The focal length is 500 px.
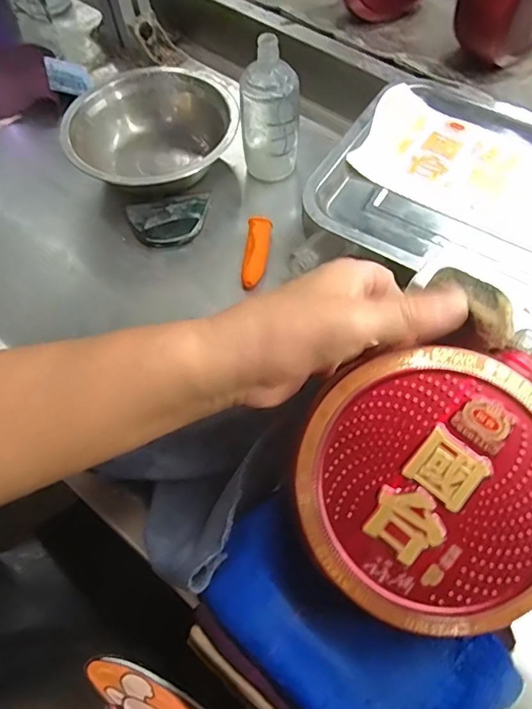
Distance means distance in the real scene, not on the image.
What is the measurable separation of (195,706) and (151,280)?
0.34 metres

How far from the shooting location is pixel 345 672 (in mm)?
253

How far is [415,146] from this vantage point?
441 millimetres

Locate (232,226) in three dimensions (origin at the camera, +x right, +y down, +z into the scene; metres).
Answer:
(-0.032, -0.121, 0.475)

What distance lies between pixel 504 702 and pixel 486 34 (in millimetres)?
532

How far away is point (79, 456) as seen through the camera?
0.811 ft

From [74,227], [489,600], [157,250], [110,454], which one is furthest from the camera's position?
[74,227]

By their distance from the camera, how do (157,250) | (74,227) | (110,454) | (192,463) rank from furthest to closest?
(74,227)
(157,250)
(192,463)
(110,454)

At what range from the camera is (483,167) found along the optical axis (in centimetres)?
43.4

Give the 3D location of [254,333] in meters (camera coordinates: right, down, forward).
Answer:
(-0.005, -0.010, 0.227)

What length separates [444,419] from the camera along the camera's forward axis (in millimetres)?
236

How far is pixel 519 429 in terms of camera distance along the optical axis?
0.758ft

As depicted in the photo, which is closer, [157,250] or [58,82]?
[157,250]

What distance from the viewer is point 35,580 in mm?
433

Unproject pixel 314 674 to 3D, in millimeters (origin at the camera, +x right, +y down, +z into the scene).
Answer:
(24, 161, 254)

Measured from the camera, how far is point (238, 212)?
1.577ft

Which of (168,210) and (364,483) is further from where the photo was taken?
(168,210)

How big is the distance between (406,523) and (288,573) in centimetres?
8.0

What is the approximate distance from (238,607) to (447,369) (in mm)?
165

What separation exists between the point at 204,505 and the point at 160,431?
0.298 ft

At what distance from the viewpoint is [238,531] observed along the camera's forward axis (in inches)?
11.28

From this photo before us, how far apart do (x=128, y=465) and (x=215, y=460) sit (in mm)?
55

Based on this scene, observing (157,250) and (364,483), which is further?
(157,250)
